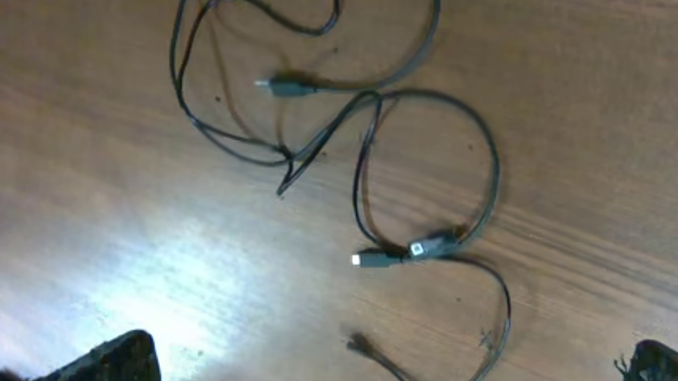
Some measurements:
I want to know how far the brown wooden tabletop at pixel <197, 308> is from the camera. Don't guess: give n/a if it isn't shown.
Around 19.0in.

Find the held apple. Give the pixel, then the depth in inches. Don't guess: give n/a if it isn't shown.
n/a

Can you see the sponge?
No.

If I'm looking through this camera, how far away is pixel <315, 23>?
Around 15.0in.

